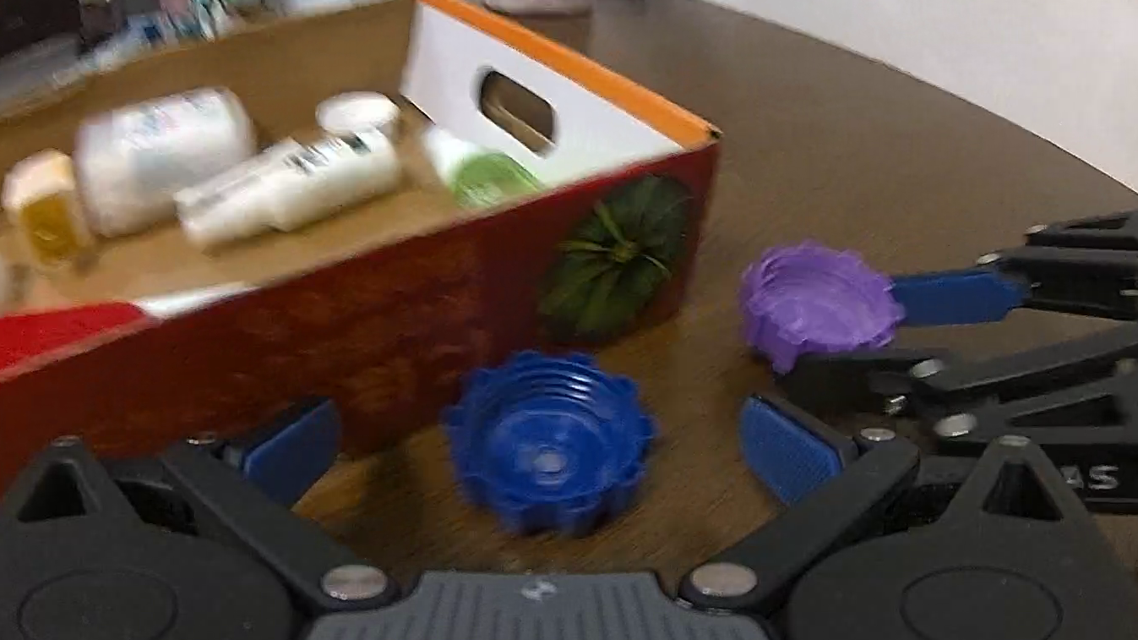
- estimated depth of the blue ridged plastic screw cap (cm): 16
- the blue ridged plastic screw cap width (real) (cm): 5
